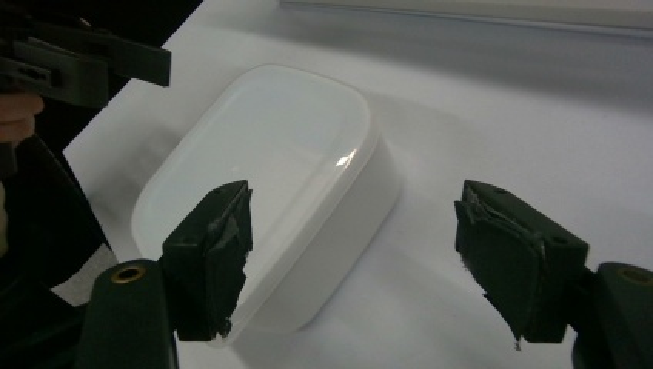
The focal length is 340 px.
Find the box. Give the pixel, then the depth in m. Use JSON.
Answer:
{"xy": [270, 177], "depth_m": 0.150}

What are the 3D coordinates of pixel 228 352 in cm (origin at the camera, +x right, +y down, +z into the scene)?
(-5.6, 9.7, 19.2)

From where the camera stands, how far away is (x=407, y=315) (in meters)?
0.158

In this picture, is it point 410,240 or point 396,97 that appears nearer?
point 410,240

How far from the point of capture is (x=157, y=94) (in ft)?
1.265

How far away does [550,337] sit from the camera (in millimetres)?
70

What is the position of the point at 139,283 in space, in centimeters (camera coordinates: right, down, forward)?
(-3.5, 1.9, 6.3)

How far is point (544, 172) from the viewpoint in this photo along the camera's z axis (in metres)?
0.158

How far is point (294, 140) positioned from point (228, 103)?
6.3 centimetres

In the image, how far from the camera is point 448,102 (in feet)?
0.662

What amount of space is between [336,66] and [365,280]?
172 millimetres

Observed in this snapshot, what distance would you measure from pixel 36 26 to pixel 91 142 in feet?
0.774

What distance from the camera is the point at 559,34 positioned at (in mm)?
187

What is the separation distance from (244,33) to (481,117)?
0.919 feet

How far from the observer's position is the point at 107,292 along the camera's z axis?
0.061 m

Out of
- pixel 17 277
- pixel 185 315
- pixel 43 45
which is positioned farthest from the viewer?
pixel 17 277

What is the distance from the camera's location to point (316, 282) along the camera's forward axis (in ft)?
0.551

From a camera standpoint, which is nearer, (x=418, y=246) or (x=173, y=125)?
(x=418, y=246)
